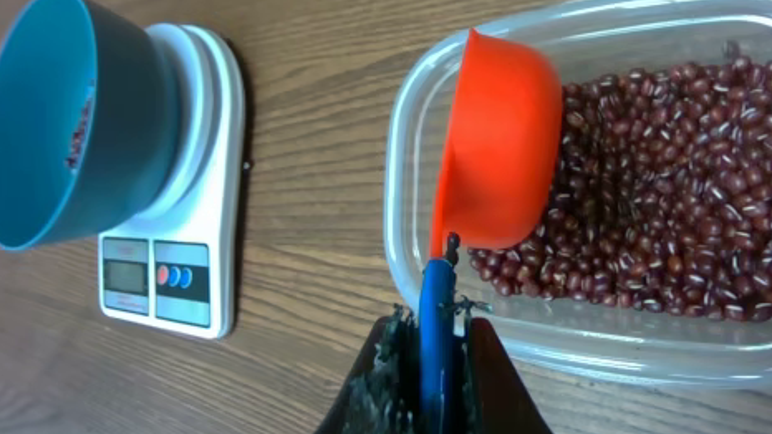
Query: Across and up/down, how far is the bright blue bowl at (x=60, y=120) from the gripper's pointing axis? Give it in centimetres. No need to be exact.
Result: Move the gripper 30 cm to the left and 8 cm down.
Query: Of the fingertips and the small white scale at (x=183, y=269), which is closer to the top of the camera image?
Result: The small white scale at (x=183, y=269) is nearer the top of the camera image than the fingertips.
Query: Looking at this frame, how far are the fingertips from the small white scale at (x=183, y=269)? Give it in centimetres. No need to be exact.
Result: Looks like 33 cm.
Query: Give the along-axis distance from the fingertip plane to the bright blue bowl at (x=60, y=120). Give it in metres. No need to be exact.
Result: 0.31 m or so.
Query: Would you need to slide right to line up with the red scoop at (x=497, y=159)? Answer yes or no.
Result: Yes.
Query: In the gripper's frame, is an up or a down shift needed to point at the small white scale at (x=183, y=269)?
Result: The gripper should go down.
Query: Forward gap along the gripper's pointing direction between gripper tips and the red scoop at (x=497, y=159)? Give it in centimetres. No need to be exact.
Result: Roughly 5 cm.
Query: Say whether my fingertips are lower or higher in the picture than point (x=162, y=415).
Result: The fingertips are higher in the picture.
